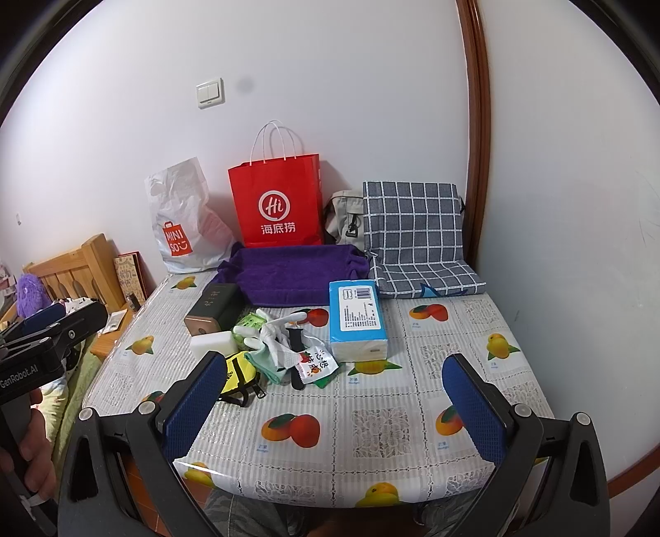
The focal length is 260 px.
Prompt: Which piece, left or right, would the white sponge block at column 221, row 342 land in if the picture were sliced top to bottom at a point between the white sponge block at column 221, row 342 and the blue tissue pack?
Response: Left.

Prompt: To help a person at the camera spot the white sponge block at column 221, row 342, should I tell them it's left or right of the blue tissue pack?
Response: Left.

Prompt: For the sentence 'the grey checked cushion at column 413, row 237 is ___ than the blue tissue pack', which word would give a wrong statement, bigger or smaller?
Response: Smaller.

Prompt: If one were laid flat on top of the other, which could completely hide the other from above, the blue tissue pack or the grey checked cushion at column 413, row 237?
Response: The grey checked cushion.

